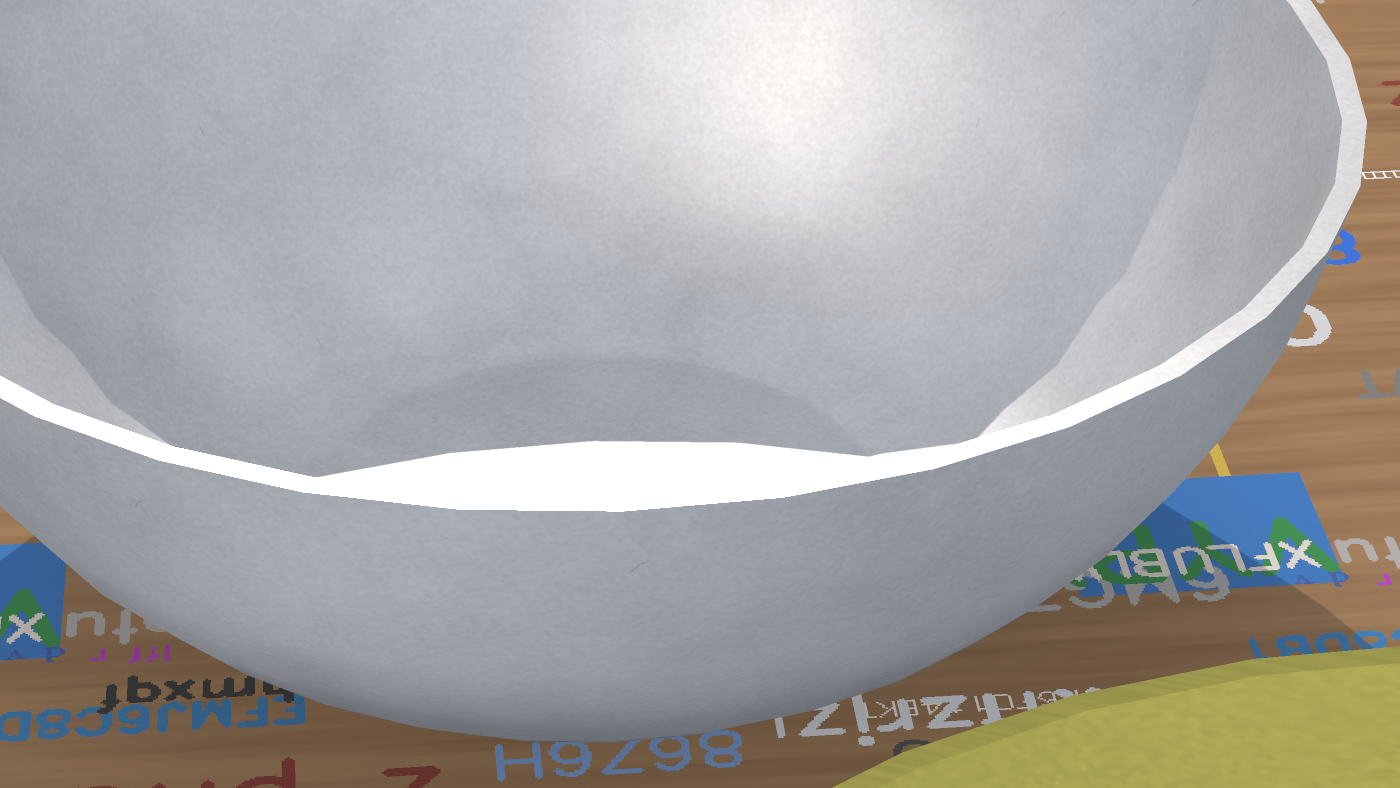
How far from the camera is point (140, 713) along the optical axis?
0.473m

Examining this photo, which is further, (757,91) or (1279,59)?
(757,91)

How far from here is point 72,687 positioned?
0.478 meters

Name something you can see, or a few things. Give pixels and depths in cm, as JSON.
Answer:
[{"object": "bowl", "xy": [636, 326], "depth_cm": 54.3}]

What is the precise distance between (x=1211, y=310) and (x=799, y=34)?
9.3cm

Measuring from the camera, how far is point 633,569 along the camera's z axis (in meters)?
0.396

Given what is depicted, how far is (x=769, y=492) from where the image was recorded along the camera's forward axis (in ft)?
1.286

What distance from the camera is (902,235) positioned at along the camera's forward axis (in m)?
0.539

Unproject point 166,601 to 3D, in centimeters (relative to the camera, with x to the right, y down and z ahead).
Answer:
(-6.0, 2.3, 42.4)

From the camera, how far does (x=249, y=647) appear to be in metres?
0.426

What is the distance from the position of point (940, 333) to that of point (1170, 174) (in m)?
0.041

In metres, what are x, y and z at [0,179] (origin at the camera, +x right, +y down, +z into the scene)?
(-0.094, -0.029, 0.507)

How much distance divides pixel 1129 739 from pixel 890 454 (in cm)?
12.0

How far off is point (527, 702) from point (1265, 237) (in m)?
0.121

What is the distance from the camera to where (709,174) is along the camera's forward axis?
0.552 meters

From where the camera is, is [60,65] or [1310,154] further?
[60,65]

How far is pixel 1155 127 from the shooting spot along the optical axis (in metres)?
0.515

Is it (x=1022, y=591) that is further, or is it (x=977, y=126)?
(x=977, y=126)
